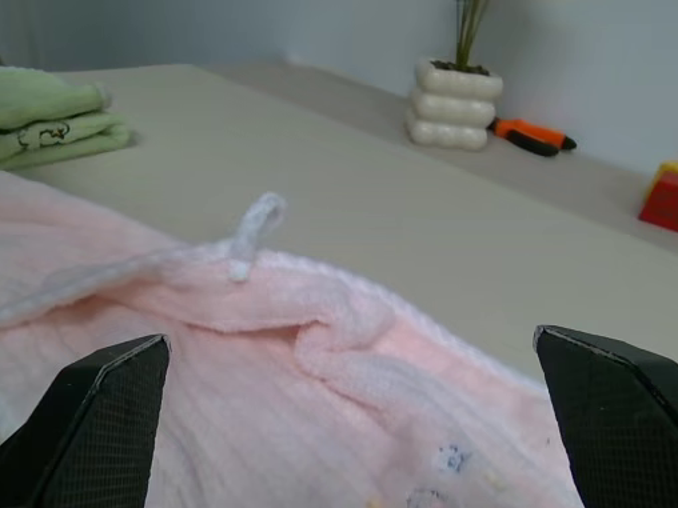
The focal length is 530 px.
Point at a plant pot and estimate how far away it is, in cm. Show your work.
Position in the image: (453, 110)
Edges: (410, 98), (493, 118)
Size in pixels = sqrt((493 - 410)^2 + (118 - 98)^2) = 85 px
Real size: about 10.1 cm
Distance = focal length * real size / size in pixels = 530 * 10.1 / 85 = 63.0 cm
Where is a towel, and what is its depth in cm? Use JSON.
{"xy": [361, 480], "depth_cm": 21.5}
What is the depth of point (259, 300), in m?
0.260
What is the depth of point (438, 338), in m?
0.278
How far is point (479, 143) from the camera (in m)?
0.629
